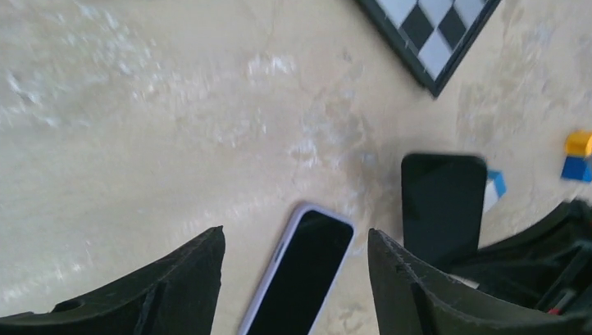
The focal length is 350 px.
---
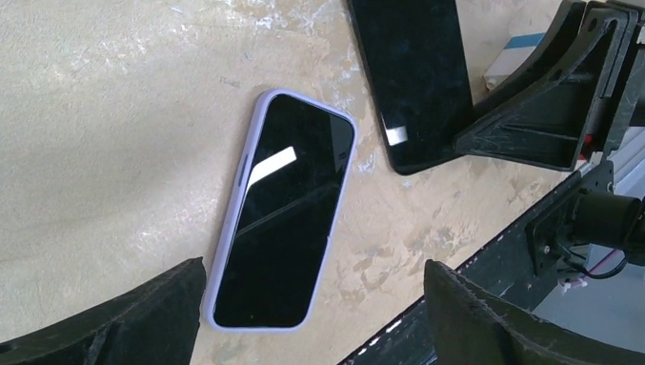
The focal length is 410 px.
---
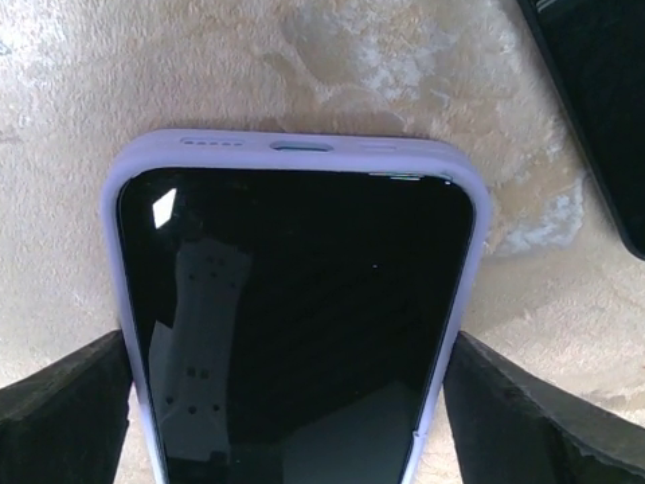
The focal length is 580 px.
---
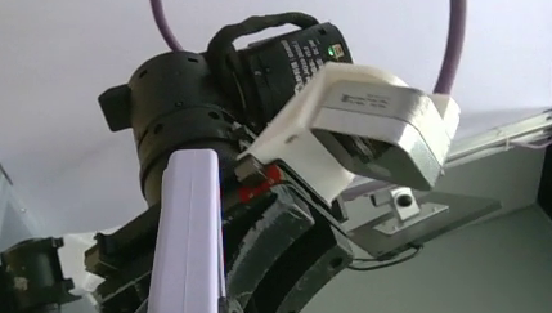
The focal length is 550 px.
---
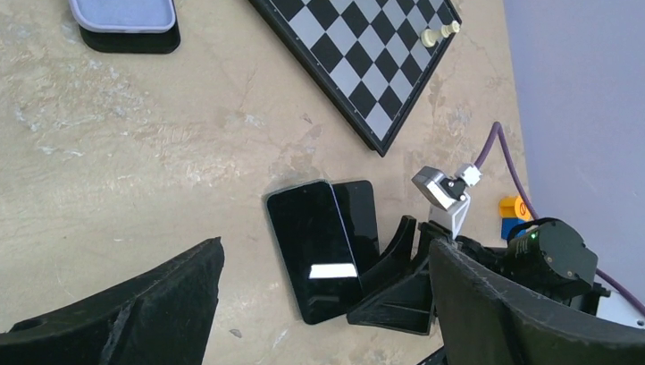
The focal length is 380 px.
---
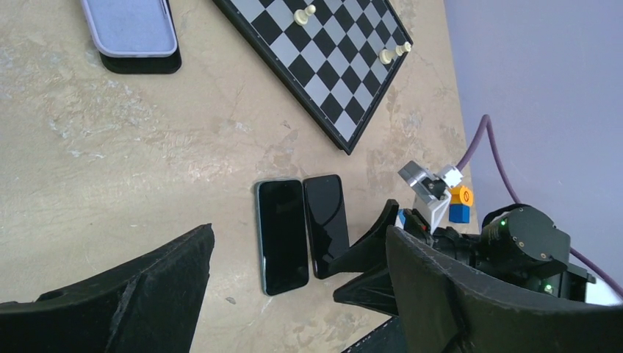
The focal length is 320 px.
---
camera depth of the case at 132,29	31.3 centimetres
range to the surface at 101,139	30.0 centimetres
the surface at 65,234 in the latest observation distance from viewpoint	27.7 centimetres
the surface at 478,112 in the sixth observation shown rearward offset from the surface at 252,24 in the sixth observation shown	39.0 centimetres
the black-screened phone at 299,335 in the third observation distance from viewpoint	12.9 centimetres
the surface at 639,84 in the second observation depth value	24.1 centimetres
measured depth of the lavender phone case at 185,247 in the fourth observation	10.0 centimetres
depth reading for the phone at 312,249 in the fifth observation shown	41.3 centimetres
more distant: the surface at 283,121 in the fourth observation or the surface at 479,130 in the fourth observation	the surface at 479,130 in the fourth observation
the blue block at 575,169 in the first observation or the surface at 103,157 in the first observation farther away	the blue block at 575,169 in the first observation
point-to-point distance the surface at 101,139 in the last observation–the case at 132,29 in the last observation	11.4 centimetres
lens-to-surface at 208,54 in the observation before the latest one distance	37.5 centimetres
